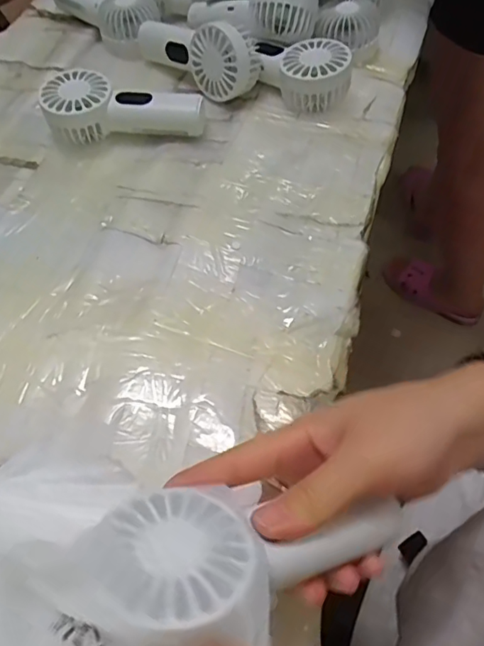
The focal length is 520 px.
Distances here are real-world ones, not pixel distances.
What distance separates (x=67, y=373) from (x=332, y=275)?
0.194m

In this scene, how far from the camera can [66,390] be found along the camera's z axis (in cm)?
32.7

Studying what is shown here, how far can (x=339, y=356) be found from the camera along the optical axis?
344 mm

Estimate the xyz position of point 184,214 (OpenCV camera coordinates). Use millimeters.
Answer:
(-44, -84, 399)

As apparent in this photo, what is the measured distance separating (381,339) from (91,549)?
1.066 meters

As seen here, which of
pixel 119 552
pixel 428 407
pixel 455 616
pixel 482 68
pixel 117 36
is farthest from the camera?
pixel 482 68

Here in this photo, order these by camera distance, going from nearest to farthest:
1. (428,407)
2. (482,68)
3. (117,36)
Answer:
1. (428,407)
2. (117,36)
3. (482,68)

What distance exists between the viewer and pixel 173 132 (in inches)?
17.68

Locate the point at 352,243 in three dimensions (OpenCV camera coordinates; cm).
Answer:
(8.3, -6.0, 39.0)

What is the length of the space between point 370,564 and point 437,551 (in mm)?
132

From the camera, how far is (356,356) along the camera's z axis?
1.174 meters

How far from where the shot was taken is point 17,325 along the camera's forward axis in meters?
0.355

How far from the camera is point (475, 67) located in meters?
0.810

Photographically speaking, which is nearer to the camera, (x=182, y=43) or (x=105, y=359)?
(x=105, y=359)

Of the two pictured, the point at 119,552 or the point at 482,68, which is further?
the point at 482,68

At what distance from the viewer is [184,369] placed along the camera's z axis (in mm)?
331

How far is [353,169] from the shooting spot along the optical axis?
1.371 feet

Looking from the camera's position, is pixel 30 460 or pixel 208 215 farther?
pixel 208 215

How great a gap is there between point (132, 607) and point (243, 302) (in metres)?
0.221

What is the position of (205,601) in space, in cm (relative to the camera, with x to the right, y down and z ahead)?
(-1.3, 9.7, 18.0)

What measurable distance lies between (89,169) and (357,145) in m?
0.229

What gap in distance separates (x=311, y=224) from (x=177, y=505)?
0.814 ft

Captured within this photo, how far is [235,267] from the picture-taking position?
0.376m
